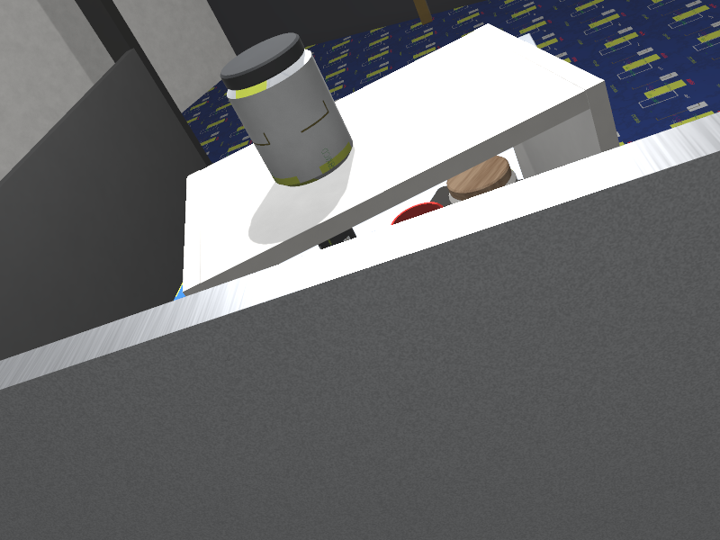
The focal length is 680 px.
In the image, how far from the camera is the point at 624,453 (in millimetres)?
258

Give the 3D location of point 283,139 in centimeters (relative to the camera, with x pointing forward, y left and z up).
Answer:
(61.3, 6.8, 11.8)

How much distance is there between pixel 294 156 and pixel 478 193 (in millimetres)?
251

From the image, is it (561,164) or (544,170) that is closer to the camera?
(561,164)

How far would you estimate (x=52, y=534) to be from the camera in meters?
0.303

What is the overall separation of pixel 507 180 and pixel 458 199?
0.059 metres

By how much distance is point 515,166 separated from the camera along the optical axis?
108.6cm

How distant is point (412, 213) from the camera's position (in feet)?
2.802

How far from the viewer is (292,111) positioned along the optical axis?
600mm

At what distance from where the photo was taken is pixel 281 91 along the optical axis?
590 mm

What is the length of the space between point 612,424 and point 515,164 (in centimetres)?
88.7

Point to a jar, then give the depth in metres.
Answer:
[287,110], 0.599 metres

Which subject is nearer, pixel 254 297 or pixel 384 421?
pixel 254 297

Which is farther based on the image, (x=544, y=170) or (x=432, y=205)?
(x=432, y=205)

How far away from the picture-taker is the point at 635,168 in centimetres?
19.4

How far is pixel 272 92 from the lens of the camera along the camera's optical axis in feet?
1.931

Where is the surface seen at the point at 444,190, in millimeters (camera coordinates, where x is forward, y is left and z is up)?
(1104, -136, 129)

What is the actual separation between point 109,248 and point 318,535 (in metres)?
1.055
